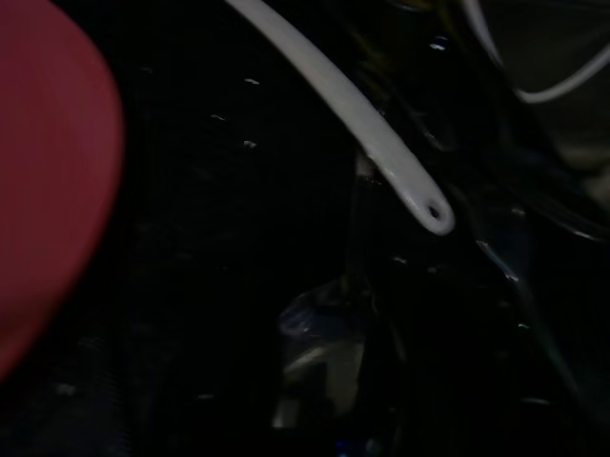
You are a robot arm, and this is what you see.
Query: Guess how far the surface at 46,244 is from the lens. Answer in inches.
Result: 3.8 inches
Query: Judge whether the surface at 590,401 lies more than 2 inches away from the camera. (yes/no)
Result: yes
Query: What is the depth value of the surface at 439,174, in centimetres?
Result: 11.9 centimetres
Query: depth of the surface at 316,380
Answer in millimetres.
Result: 80 millimetres
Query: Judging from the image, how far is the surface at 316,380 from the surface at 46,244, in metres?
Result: 0.074 metres
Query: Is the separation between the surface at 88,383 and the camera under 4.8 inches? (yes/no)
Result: yes
